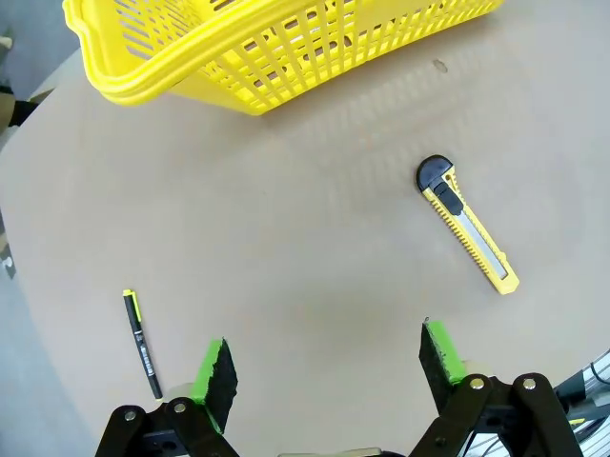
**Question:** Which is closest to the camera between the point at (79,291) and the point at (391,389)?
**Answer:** the point at (391,389)

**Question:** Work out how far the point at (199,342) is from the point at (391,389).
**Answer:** around 199 millimeters

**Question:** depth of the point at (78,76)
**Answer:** around 346 millimeters

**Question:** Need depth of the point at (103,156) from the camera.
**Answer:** around 343 millimeters

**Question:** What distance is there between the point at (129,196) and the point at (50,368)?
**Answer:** around 307 millimeters

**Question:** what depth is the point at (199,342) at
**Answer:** around 334 millimeters

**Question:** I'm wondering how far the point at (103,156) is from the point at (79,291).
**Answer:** around 168 millimeters

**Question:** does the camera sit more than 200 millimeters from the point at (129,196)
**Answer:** yep

